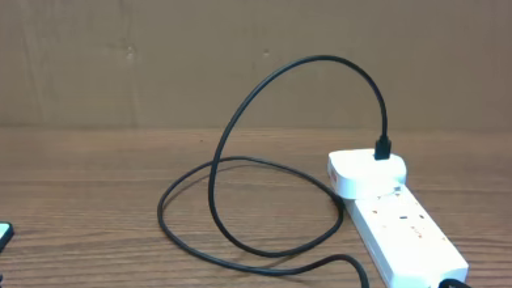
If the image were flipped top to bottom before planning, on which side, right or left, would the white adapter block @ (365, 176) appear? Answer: right
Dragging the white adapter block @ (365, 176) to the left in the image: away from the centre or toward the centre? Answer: toward the centre
